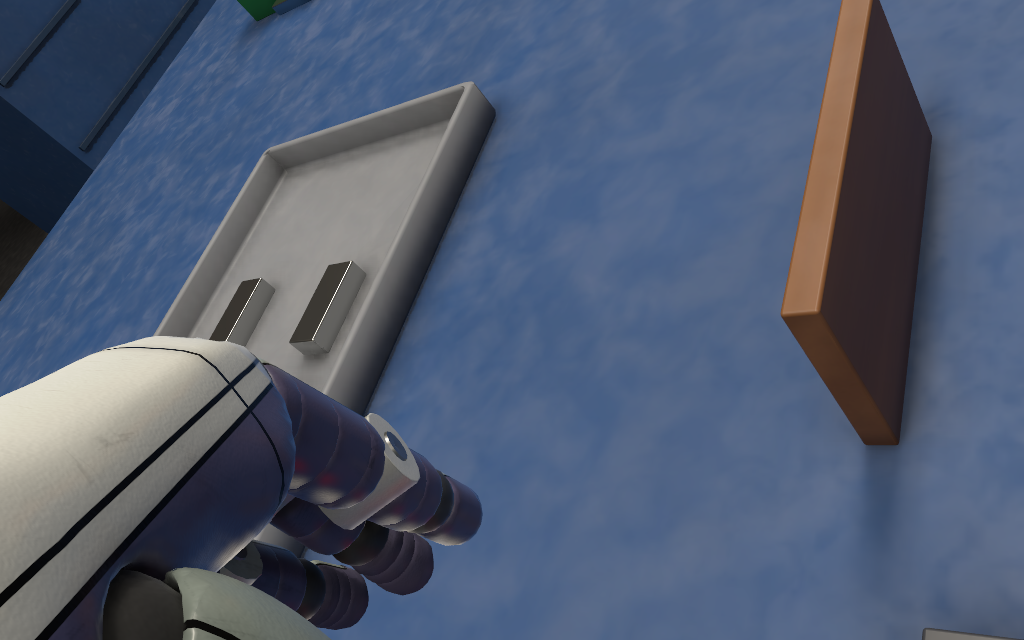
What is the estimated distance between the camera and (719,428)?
0.528 metres

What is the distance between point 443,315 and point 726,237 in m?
0.252

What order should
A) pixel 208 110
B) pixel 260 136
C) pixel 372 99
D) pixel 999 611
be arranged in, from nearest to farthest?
1. pixel 999 611
2. pixel 372 99
3. pixel 260 136
4. pixel 208 110

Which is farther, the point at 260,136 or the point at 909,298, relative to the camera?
the point at 260,136

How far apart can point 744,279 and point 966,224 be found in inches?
5.23

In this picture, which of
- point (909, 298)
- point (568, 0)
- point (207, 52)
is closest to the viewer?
point (909, 298)

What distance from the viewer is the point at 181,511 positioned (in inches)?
3.56

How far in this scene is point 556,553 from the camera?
542 mm

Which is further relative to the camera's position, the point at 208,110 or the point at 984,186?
the point at 208,110

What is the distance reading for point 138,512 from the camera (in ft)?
0.275

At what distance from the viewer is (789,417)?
0.505 meters

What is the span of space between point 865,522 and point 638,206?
31.9cm

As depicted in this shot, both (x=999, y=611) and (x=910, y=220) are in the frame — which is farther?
(x=910, y=220)

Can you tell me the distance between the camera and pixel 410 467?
0.552ft

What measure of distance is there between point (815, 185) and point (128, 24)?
10.860ft

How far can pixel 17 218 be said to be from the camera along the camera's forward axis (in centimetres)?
550.7

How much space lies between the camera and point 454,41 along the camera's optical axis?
1068 millimetres

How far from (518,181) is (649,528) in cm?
38.9

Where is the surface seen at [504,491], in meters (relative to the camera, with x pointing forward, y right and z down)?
(0.596, -0.005, 0.114)

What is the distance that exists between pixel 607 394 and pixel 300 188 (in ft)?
1.922

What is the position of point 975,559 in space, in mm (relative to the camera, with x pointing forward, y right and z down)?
(406, 210, 108)

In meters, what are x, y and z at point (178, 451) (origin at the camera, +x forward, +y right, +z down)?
(0.095, -0.035, 0.014)

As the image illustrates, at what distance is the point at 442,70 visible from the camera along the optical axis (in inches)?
40.92
